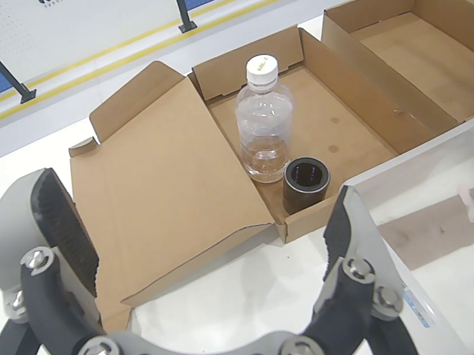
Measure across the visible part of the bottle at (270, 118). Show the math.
Actual span ≈ 6.1 cm
Opposite edges: (237, 117), (292, 120)
Span in the image = √((292 − 237)² + (120 − 117)²) = 55 px
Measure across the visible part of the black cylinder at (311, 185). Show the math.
Actual span ≈ 4.7 cm
Opposite edges: (283, 185), (327, 185)
Span in the image = 327 − 283 = 44 px
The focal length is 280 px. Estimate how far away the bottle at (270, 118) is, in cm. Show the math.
Depth = focal length × actual span ÷ span in the image = 280 × 6.1 ÷ 55 = 31.1 cm
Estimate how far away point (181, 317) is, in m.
0.327
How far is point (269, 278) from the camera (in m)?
0.329
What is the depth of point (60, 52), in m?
2.177
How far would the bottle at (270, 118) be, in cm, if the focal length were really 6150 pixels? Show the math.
Depth = focal length × actual span ÷ span in the image = 6150 × 6.1 ÷ 55 = 682.1 cm
